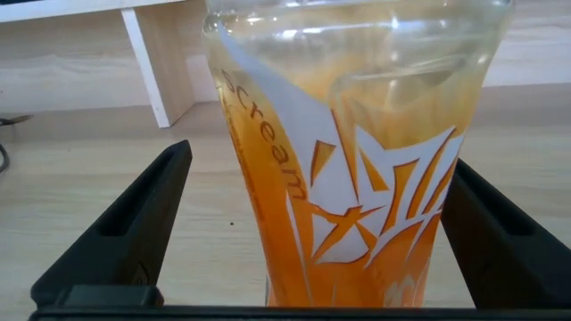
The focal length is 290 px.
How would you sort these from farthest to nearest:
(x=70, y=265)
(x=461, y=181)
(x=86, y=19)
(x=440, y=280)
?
(x=86, y=19)
(x=440, y=280)
(x=461, y=181)
(x=70, y=265)

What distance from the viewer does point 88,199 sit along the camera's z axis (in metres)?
0.29

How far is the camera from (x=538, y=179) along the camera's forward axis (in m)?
0.24

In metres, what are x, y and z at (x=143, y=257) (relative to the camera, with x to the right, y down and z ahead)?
(-0.038, 0.026, 0.077)

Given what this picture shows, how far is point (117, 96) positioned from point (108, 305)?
1.850 ft

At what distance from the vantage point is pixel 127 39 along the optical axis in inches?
18.33

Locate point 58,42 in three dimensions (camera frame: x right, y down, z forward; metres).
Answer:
(-0.384, -0.198, 0.487)

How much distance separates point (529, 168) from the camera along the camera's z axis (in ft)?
0.82

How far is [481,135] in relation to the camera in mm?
303

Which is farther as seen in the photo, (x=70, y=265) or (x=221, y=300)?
(x=221, y=300)

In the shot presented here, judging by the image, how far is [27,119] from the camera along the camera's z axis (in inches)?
20.93

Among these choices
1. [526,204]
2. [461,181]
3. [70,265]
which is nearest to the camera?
[70,265]

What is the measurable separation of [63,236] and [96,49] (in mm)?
369

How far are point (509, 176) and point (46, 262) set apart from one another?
1.234ft

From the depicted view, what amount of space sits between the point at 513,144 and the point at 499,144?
0.01 meters

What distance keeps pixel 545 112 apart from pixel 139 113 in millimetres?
563

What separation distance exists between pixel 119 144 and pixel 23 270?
0.681 feet

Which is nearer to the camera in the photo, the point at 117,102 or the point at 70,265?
the point at 70,265

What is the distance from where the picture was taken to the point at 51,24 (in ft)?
1.56

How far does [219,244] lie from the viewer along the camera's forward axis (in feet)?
0.71

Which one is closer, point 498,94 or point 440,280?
point 440,280

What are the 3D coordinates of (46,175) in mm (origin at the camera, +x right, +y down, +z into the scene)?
(-283, 18, 342)

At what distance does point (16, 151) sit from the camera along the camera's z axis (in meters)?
0.41
